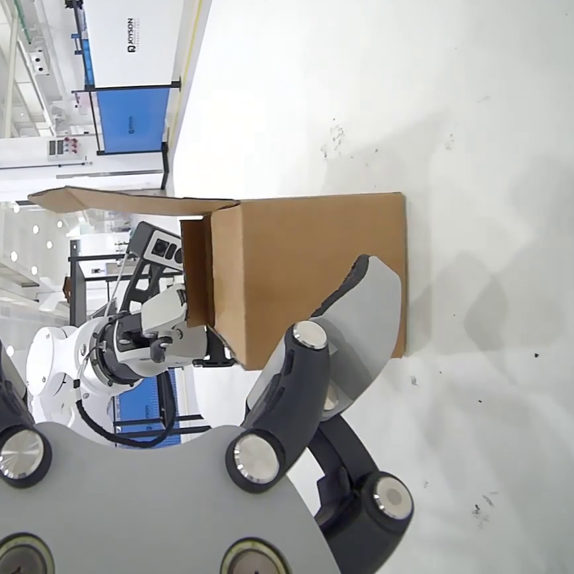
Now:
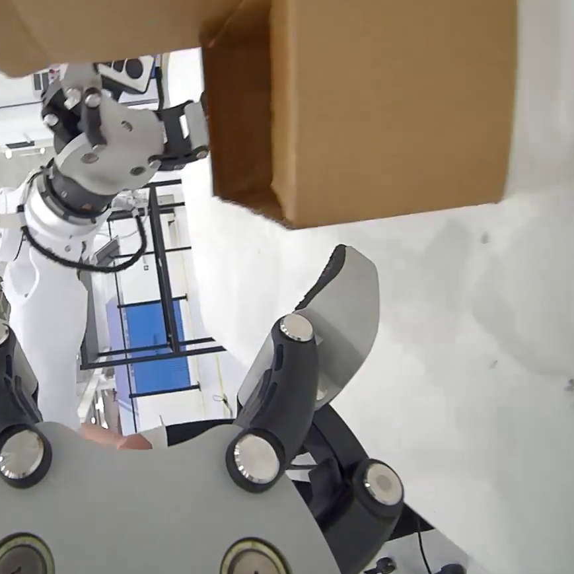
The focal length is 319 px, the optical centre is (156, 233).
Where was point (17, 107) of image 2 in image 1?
[31, 169]
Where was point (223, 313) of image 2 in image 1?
[214, 396]
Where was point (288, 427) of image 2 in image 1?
on the gripper
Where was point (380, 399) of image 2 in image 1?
hidden
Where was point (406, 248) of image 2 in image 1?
hidden
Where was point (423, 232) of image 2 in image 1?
hidden
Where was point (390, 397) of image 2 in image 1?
hidden
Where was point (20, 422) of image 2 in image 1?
on the gripper
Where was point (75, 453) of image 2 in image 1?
on the gripper
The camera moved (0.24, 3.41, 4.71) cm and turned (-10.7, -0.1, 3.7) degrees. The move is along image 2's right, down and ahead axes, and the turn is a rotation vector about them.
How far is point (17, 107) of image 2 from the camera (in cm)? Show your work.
In image 1: (31, 169)
Lens distortion: small
With the camera's turn undone = (31, 169) rotated by (10.7, 0.1, -3.7) degrees = (19, 113)
Shift in y = 113 - 107 = 6 px, too small to triangulate
Depth ~ 365.1 cm
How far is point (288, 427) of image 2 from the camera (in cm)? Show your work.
In image 1: it moves with the camera, so can't triangulate
Depth ~ 6.1 cm
